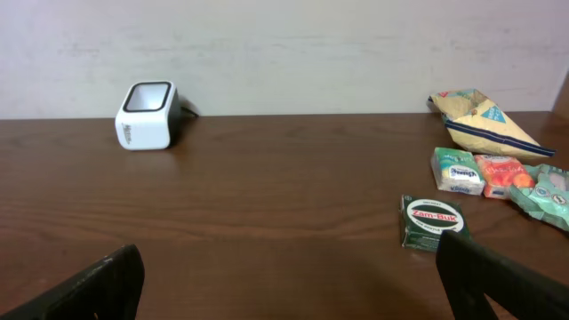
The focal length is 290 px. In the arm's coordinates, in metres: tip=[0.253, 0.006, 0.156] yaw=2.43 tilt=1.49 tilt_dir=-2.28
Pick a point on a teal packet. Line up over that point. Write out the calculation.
Teal packet: pixel (542, 200)
Where the gripper would land: below the picture
Gap right in the picture ≈ 0.298 m
Gap up in the picture ≈ 0.200 m
Picture right, in the arm's axes = (cos(yaw), sin(yaw)) = (cos(2.43), sin(2.43)) = (-0.757, 0.653)
Picture up, in the arm's axes = (-sin(yaw), cos(yaw)) = (-0.653, -0.757)
Move = gap right × picture right + gap up × picture up = 0.298 × (-0.757, 0.653) + 0.200 × (-0.653, -0.757) = (-0.356, 0.043) m
Goal = tip + move = (0.253, 0.006) + (-0.356, 0.043) = (-0.103, 0.049) m
Length of the move = √((-0.356)² + 0.043²) = 0.359 m
Lined up already (within 0.02 m)? 0.359 ≥ 0.02, so no
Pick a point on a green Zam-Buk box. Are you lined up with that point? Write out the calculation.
Green Zam-Buk box: pixel (429, 217)
Where the gripper would land: below the picture
Gap right in the picture ≈ 0.157 m
Gap up in the picture ≈ 0.173 m
Picture right, in the arm's axes = (cos(yaw), sin(yaw)) = (cos(2.43), sin(2.43)) = (-0.757, 0.653)
Picture up, in the arm's axes = (-sin(yaw), cos(yaw)) = (-0.653, -0.757)
Move = gap right × picture right + gap up × picture up = 0.157 × (-0.757, 0.653) + 0.173 × (-0.653, -0.757) = (-0.232, -0.028) m
Goal = tip + move = (0.253, 0.006) + (-0.232, -0.028) = (0.021, -0.022) m
Length of the move = √((-0.232)² + (-0.028)²) = 0.234 m
Lined up (within 0.02 m)? 0.234 ≥ 0.02, so no
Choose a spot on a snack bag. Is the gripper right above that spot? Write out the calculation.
Snack bag: pixel (504, 172)
Where the gripper would land: below the picture
Gap right in the picture ≈ 0.287 m
Gap up in the picture ≈ 0.252 m
Picture right, in the arm's axes = (cos(yaw), sin(yaw)) = (cos(2.43), sin(2.43)) = (-0.757, 0.653)
Picture up, in the arm's axes = (-sin(yaw), cos(yaw)) = (-0.653, -0.757)
Move = gap right × picture right + gap up × picture up = 0.287 × (-0.757, 0.653) + 0.252 × (-0.653, -0.757) = (-0.382, -0.003) m
Goal = tip + move = (0.253, 0.006) + (-0.382, -0.003) = (-0.129, 0.003) m
Length of the move = √((-0.382)² + (-0.003)²) = 0.382 m
Lined up (within 0.02 m)? 0.382 ≥ 0.02, so no
